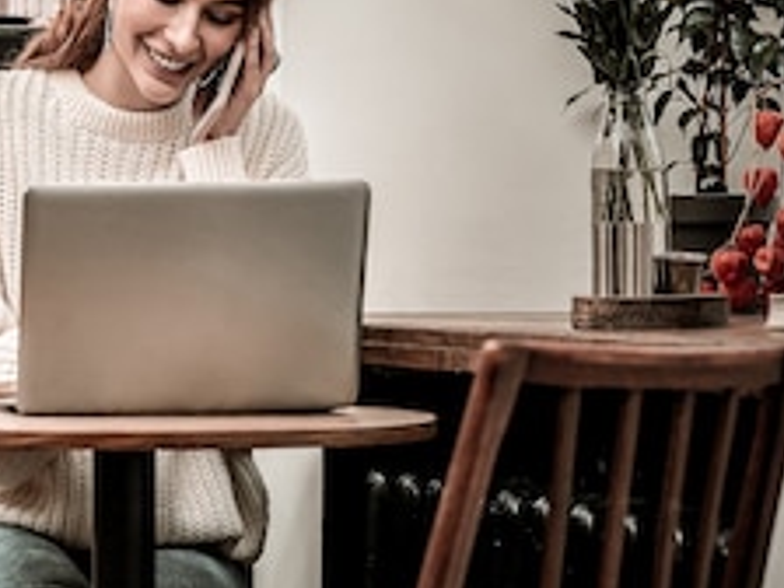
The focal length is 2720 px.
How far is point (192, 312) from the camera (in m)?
2.64
